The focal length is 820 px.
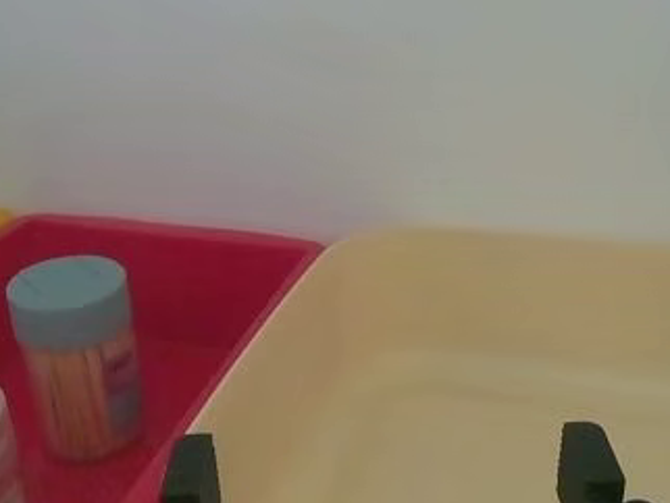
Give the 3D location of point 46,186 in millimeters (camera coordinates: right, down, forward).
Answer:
(-162, -37, 463)

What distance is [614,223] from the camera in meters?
0.397

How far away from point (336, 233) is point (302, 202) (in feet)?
0.080

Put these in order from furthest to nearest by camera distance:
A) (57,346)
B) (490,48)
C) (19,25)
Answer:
1. (19,25)
2. (490,48)
3. (57,346)

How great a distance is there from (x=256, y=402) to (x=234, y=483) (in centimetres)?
3.2

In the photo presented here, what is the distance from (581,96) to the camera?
379 mm

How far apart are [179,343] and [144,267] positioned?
0.046 meters

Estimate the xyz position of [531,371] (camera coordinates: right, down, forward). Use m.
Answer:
(0.097, 0.059, 0.399)

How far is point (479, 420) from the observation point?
377 mm

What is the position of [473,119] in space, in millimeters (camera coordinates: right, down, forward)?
(67, -64, 398)

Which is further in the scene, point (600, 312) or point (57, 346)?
point (600, 312)

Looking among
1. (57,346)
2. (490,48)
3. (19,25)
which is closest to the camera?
(57,346)

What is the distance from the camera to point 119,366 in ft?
1.150

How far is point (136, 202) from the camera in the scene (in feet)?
1.499

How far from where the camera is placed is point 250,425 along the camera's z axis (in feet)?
1.003

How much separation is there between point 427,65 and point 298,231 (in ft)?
0.368

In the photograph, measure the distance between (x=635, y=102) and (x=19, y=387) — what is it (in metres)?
0.326

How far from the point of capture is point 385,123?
41.2cm

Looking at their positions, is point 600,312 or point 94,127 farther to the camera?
point 94,127

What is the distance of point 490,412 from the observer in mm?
381

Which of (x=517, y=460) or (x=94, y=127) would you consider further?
(x=94, y=127)

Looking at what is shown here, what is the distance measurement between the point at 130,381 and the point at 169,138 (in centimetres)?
14.8

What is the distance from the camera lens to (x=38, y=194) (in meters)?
0.465
